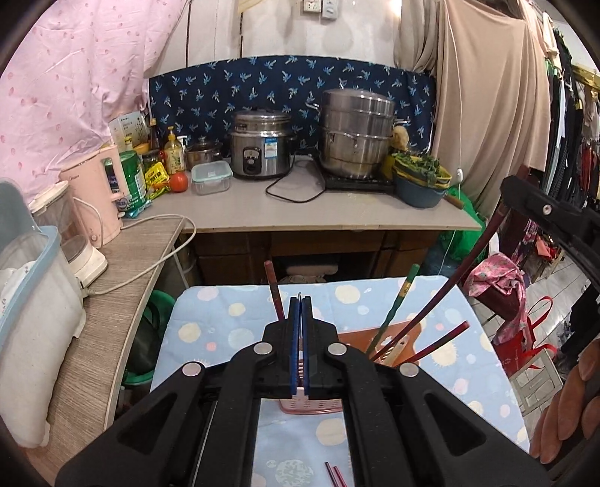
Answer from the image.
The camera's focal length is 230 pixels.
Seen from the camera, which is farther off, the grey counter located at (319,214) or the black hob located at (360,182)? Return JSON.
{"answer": "black hob"}
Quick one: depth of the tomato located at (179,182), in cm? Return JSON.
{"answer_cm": 75.4}
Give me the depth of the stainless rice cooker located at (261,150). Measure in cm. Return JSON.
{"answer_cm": 77.9}
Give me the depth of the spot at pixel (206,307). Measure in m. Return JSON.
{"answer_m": 0.439}
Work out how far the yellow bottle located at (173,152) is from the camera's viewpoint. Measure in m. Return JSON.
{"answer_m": 0.819}
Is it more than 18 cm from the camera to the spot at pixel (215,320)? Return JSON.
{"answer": true}
